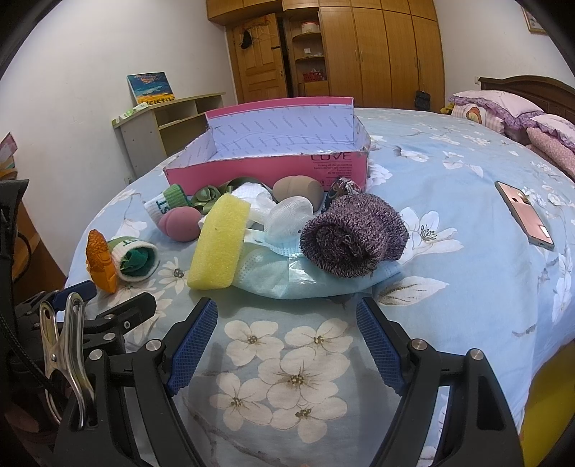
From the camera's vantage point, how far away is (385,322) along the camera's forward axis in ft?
0.285

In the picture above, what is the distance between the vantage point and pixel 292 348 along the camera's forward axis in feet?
0.420

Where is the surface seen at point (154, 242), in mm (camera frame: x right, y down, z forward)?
(-158, 1, 228)

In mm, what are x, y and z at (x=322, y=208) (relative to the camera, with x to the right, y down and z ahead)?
(37, -36, 238)

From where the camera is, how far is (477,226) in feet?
0.545

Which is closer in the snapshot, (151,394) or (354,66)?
(151,394)

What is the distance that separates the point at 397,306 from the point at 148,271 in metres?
0.226

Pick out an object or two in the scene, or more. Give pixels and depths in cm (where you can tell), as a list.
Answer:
- purple knit roll (354, 234): 12.2 cm
- open pink box (272, 169): 24.2 cm
- pink phone (525, 214)
- pale blue mask (287, 276): 15.4 cm
- yellow sponge (218, 241): 14.6 cm

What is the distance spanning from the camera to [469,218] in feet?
0.584

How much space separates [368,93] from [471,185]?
277.3cm

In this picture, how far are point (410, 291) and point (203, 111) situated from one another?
7.726 feet

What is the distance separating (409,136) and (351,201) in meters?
0.502

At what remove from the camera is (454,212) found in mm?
188

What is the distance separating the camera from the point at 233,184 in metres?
0.254

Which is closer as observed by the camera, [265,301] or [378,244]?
[378,244]

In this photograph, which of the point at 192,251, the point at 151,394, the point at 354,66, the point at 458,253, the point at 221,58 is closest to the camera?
the point at 151,394

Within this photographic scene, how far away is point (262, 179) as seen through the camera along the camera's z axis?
25.4 centimetres

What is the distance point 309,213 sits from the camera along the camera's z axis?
0.588ft
